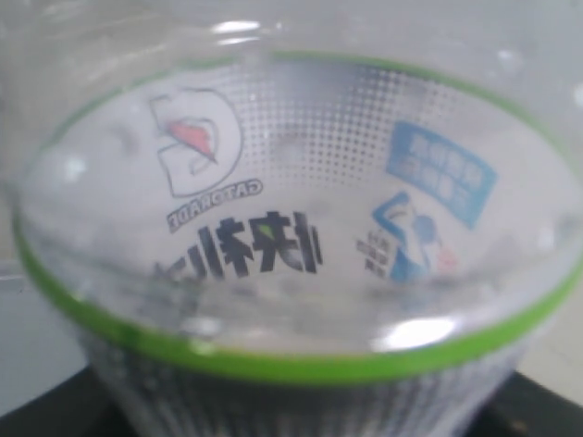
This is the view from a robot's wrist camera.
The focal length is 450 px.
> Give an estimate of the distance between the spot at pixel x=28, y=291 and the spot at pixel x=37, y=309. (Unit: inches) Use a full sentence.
The estimated distance from the spot at pixel x=37, y=309 to the spot at pixel x=28, y=291 is 0.8 inches.
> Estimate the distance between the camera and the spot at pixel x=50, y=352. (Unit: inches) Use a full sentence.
Looking through the camera, the spot at pixel x=50, y=352 is about 10.7 inches away.
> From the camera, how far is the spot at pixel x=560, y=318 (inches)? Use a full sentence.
The camera sees the spot at pixel x=560, y=318 at a depth of 11.0 inches.
